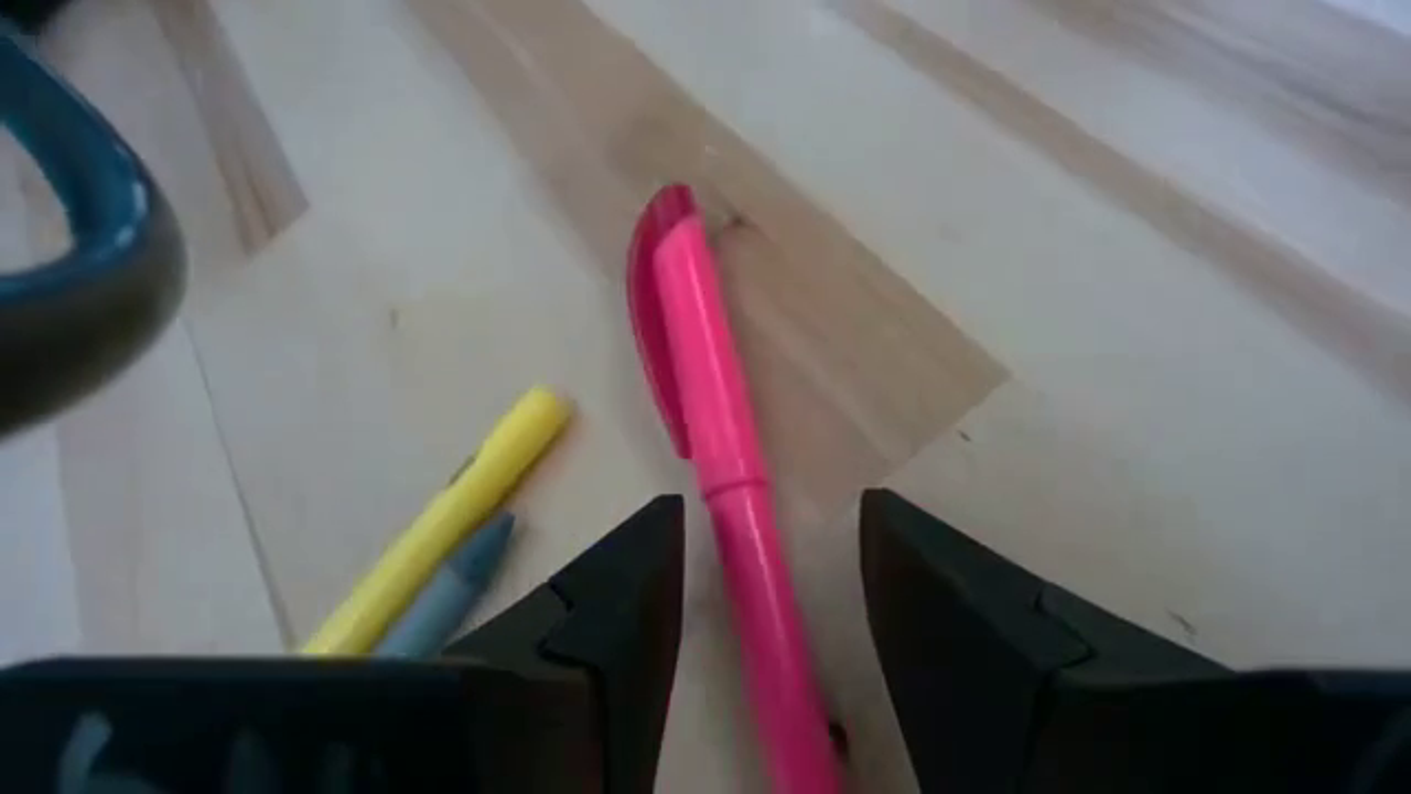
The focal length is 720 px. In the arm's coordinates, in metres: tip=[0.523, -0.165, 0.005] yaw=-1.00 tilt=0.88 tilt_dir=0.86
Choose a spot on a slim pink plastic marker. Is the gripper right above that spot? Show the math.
Slim pink plastic marker: at (713, 462)
Where the gripper would land: (776, 528)
Gap right in the picture ≈ -0.009 m
Gap up in the picture ≈ 0.010 m
Picture right, in the arm's axes = (cos(yaw), sin(yaw)) = (cos(-1.00), sin(-1.00)) = (0.540, -0.841)
Picture up, in the arm's axes = (-sin(yaw), cos(yaw)) = (0.841, 0.540)
Move = gap right × picture right + gap up × picture up = -0.009 × (0.540, -0.841) + 0.010 × (0.841, 0.540) = (0.004, 0.013) m
Goal = tip + move = (0.523, -0.165) + (0.004, 0.013) = (0.527, -0.152) m
Distance to move = √(0.004² + 0.013²) = 0.014 m
Lined up (within 0.02 m)? 0.014 < 0.02, so yes
